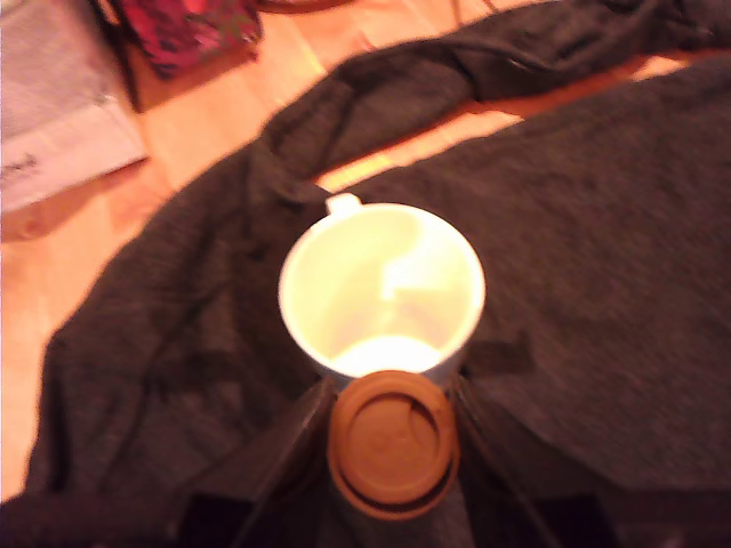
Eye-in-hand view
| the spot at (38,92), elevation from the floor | 7.2 centimetres |
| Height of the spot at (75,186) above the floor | 0.0 centimetres |
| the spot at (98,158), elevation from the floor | 1.8 centimetres |
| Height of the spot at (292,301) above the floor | 7.2 centimetres |
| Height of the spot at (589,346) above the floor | 0.0 centimetres |
